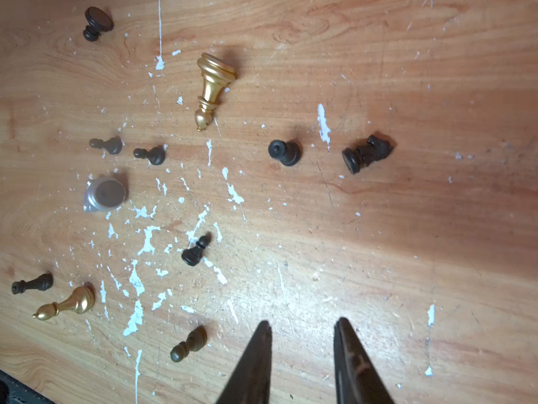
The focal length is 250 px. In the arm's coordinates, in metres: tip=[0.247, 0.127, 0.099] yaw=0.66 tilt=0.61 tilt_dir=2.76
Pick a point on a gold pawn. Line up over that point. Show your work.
Gold pawn: pixel (80, 302)
Spot straight below the gripper: (346, 274)
Offset right in the image ~ -0.265 m
Offset up in the image ~ -0.048 m
Image right, in the arm's axes = (cos(yaw), sin(yaw)) = (cos(0.66), sin(0.66)) = (0.790, 0.613)
Image up, in the arm's axes = (-sin(yaw), cos(yaw)) = (-0.613, 0.790)
Move = offset right * image right + offset up * image up = -0.265 * (0.790, 0.613) + (-0.048) * (-0.613, 0.790) = (-0.180, -0.200) m
Goal = tip + move = (0.247, 0.127) + (-0.180, -0.200) = (0.067, -0.073) m
Length of the move = sqrt((-0.180)**2 + (-0.200)**2) = 0.269 m
Lined up already (within 0.02 m)? 0.269 >= 0.02, so no
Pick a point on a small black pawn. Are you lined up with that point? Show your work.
Small black pawn: pixel (100, 22)
Spot straight below the gripper: (346, 274)
Offset right in the image ~ -0.244 m
Offset up in the image ~ 0.214 m
Image right, in the arm's axes = (cos(yaw), sin(yaw)) = (cos(0.66), sin(0.66)) = (0.790, 0.613)
Image up, in the arm's axes = (-sin(yaw), cos(yaw)) = (-0.613, 0.790)
Move = offset right * image right + offset up * image up = -0.244 * (0.790, 0.613) + 0.214 * (-0.613, 0.790) = (-0.324, 0.019) m
Goal = tip + move = (0.247, 0.127) + (-0.324, 0.019) = (-0.077, 0.146) m
Length of the move = sqrt((-0.324)**2 + 0.019**2) = 0.325 m
Lined up (within 0.02 m)? 0.325 >= 0.02, so no
